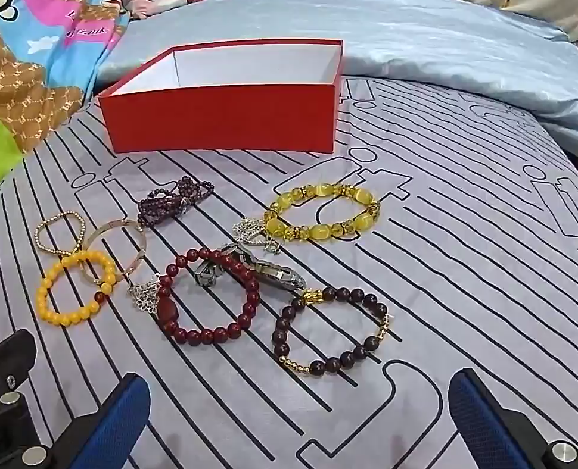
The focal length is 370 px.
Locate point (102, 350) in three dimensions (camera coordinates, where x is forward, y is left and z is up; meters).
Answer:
(0.188, 0.110, -0.065)

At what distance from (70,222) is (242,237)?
0.512ft

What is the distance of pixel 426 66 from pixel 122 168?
40.4 centimetres

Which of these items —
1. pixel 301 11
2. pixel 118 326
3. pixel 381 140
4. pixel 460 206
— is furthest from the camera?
pixel 301 11

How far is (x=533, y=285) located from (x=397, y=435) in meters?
0.14

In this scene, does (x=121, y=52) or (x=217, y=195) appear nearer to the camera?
(x=217, y=195)

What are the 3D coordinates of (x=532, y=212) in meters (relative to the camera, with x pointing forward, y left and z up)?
(0.260, -0.201, 0.023)

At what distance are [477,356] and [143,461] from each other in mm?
183

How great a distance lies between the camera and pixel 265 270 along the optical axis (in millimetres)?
209

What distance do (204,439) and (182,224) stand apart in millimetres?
158

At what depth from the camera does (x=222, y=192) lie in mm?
288

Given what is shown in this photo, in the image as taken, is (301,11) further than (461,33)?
Yes

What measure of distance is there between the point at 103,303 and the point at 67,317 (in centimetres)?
2.7

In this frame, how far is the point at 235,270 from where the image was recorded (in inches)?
8.60

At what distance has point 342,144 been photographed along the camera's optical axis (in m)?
0.34

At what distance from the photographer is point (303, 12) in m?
0.72

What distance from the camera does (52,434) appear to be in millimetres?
147

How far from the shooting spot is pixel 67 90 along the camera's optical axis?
1.605 feet

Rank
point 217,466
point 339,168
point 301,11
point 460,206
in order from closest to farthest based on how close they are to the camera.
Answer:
point 217,466 → point 460,206 → point 339,168 → point 301,11

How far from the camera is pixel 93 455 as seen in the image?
0.227ft

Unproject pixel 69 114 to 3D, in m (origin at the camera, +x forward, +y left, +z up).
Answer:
(0.484, 0.341, 0.196)

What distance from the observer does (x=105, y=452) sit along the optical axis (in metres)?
0.07

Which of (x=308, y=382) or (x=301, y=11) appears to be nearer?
(x=308, y=382)
